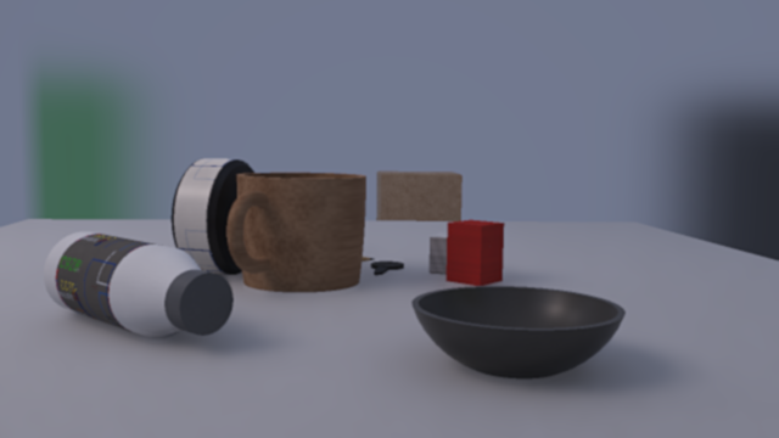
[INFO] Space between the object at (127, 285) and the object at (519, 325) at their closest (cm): 8.8
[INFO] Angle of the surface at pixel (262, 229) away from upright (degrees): 3
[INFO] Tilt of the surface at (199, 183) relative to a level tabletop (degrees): 51
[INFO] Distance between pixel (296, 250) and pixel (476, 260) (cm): 12.8
